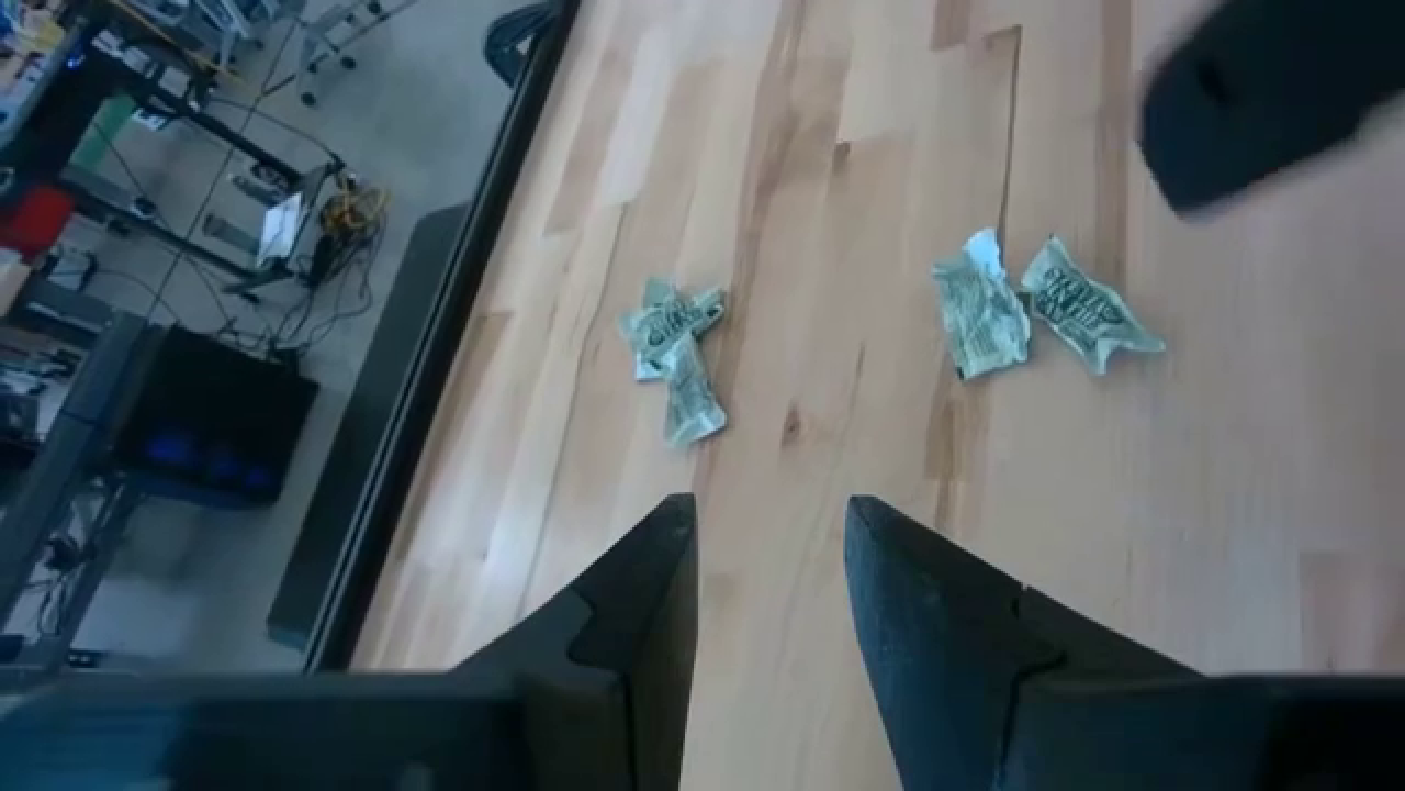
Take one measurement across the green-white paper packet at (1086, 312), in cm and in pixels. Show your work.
True span ≈ 2.2 cm
Endpoints: (1062, 337), (1109, 291)
Span in pixels = sqrt((1109 - 1062)^2 + (337 - 291)^2) = 66 px
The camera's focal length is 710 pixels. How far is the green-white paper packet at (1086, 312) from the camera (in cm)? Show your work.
Distance from the camera = focal length * true span / span in pixels = 710 * 2.2 / 66 = 23.7 cm
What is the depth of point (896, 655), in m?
0.085
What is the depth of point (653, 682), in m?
0.069
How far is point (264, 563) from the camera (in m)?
2.210
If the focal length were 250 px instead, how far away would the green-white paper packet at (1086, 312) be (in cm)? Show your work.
Distance from the camera = focal length * true span / span in pixels = 250 * 2.2 / 66 = 8.3 cm
